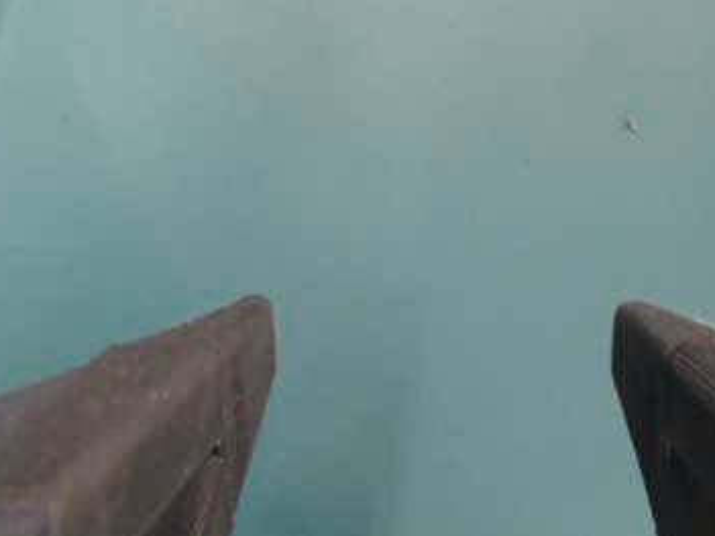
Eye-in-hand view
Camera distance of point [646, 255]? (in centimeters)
21.8

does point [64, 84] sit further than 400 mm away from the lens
Nope

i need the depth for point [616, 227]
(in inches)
8.7

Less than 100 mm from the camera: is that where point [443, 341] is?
Nope

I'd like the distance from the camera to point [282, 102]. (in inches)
9.0

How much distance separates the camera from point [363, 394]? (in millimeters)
210

